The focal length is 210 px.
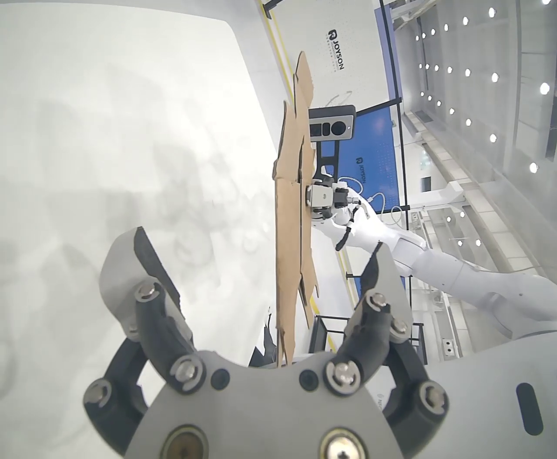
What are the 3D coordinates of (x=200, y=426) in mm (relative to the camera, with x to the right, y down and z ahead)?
(-16, 46, 47)

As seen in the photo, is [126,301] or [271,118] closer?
[126,301]

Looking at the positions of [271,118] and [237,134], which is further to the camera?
[271,118]

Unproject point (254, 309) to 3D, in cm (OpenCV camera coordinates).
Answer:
(-2.6, 17.1, 46.9)

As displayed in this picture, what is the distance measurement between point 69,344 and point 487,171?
6697 mm

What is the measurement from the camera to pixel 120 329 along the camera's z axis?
224 mm

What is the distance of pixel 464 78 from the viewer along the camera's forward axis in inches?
162.18

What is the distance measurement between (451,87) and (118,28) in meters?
7.091

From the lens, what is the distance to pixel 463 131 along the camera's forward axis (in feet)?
15.417

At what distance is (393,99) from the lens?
230.7 centimetres

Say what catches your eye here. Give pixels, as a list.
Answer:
- cardboard (288,226)

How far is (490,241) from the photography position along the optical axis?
403.9 cm

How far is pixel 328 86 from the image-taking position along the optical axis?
2.511 m

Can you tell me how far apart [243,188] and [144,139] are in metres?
0.224

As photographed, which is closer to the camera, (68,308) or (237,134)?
(68,308)

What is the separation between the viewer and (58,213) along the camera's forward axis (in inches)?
7.25

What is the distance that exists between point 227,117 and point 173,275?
0.336 m

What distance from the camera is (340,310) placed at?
3483mm
